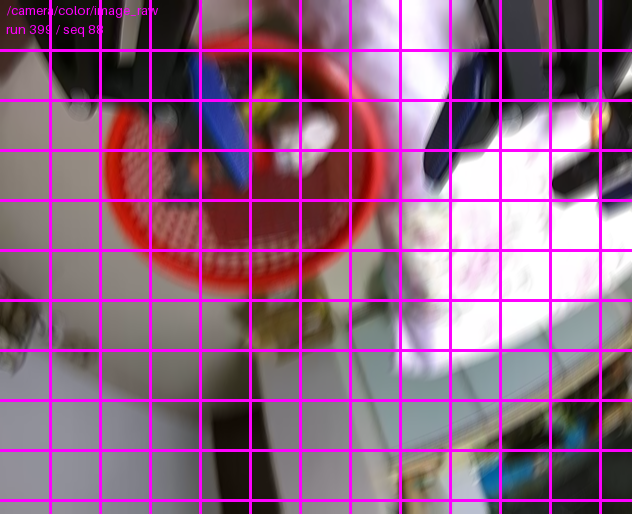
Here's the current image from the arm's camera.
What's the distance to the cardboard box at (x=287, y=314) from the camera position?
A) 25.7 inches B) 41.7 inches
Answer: B
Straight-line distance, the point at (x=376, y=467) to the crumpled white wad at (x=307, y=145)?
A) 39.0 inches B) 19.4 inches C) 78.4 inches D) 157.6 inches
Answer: A
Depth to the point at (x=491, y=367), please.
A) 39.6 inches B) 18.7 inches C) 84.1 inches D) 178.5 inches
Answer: A
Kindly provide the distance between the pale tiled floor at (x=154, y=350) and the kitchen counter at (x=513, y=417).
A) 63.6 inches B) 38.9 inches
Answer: A
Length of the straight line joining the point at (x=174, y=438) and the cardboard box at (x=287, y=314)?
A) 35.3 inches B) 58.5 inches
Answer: B
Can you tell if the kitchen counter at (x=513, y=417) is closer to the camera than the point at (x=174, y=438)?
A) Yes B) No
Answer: A
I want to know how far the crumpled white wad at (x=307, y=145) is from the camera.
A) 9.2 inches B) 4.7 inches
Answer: A
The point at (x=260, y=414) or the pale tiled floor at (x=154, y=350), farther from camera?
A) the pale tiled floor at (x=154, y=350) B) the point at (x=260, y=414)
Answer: B
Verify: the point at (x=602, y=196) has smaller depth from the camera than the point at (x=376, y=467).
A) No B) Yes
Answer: B
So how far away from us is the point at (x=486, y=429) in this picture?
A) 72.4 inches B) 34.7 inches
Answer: B
